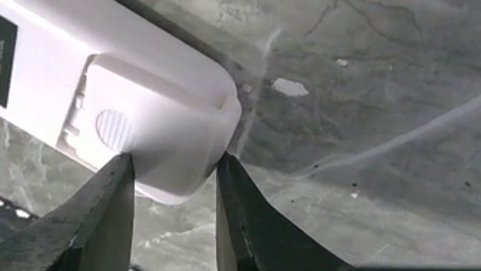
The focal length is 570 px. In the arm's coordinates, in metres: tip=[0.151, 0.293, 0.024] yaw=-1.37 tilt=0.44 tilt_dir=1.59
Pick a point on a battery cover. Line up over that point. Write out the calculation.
Battery cover: at (119, 124)
Going straight down, the gripper lands at: (173, 164)
Gap right in the image ≈ -0.012 m
Gap up in the image ≈ 0.017 m
Image right, in the arm's axes = (cos(yaw), sin(yaw)) = (cos(-1.37), sin(-1.37)) = (0.199, -0.980)
Image up, in the arm's axes = (-sin(yaw), cos(yaw)) = (0.980, 0.199)
Move = gap right × image right + gap up × image up = -0.012 × (0.199, -0.980) + 0.017 × (0.980, 0.199) = (0.014, 0.015) m
Target = tip + move = (0.151, 0.293) + (0.014, 0.015) = (0.165, 0.308) m
Distance to move = √(0.014² + 0.015²) = 0.021 m
Lined up before moving (within 0.02 m)? 0.021 ≥ 0.02, so no
